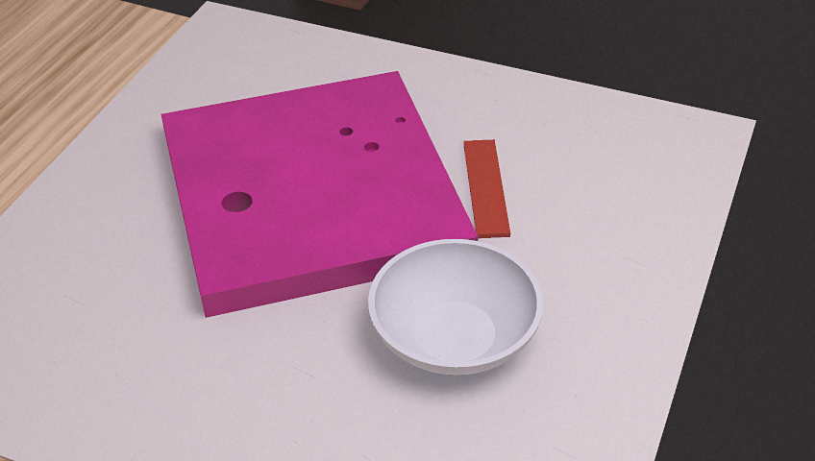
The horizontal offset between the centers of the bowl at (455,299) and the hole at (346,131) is 0.176 m.
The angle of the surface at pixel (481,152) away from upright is 90 deg.
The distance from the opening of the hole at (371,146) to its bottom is 0.006 m.
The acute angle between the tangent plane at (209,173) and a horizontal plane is 0 deg.
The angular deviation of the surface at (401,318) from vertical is 52 deg.
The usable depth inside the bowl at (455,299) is 0.027 m.
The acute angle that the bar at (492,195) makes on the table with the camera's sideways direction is 87 deg.
